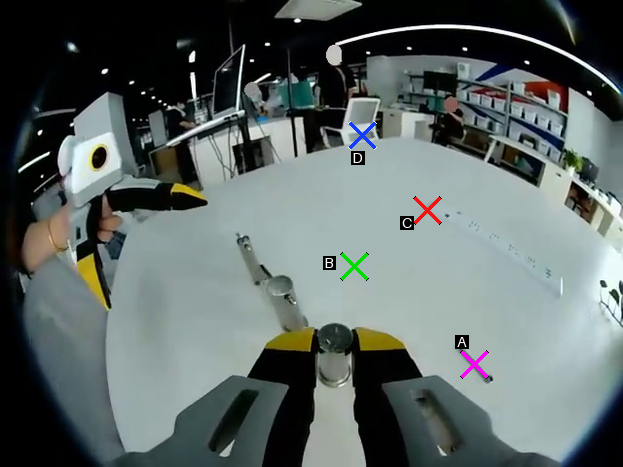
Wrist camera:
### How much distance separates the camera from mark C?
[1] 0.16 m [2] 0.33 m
2

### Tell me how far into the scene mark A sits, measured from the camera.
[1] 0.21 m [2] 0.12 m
2

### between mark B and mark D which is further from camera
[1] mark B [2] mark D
2

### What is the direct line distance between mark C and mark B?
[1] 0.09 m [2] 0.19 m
2

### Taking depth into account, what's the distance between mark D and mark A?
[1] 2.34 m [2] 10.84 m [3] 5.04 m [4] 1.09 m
1

